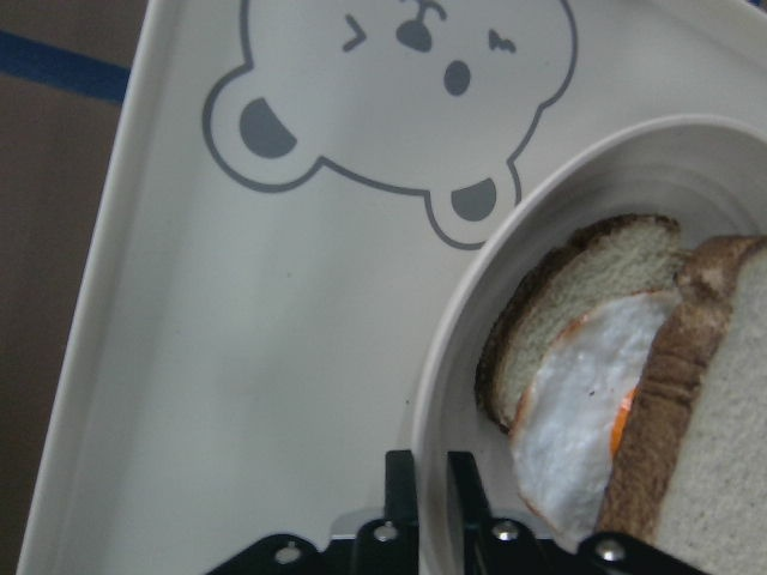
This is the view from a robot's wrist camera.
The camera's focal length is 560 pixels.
My fingers vs the egg-bearing slice at <568, 410>: how far apart, left to right?
A. right 4.4 centimeters
B. left 4.4 centimeters
=> A
Looking at this wrist-camera photo, should the end effector go up or down to be pointed right at the bread at <618, 256>?
A. down
B. up
=> B
How far must I translate sideways so my jaws align with the bread at <618, 256>?
A. right 6.0 centimeters
B. left 6.0 centimeters
=> A
How far ahead, along the approach direction, is the bread at <618, 256> from the gripper fingers?
A. 2.2 centimeters
B. 0.5 centimeters
C. 1.0 centimeters
D. 0.2 centimeters
=> A
